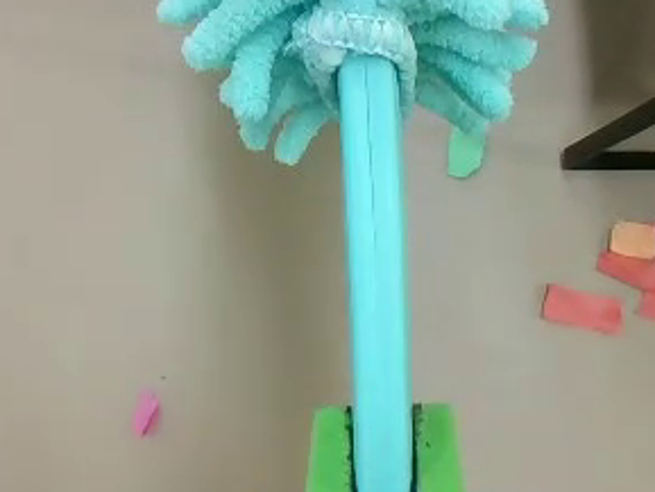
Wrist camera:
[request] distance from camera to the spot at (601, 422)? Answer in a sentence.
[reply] The camera is 427 mm from the spot at (601, 422).
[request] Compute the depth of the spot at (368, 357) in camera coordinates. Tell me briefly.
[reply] Depth: 125 mm.
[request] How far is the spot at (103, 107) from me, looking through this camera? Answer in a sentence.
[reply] That's 418 mm.
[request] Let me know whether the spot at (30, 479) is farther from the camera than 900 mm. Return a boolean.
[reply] False
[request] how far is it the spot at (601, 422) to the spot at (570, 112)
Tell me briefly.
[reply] roughly 174 mm
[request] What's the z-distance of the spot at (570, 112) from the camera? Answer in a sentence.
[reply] The spot at (570, 112) sits about 440 mm away.
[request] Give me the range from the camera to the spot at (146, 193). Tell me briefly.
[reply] Looks like 417 mm.
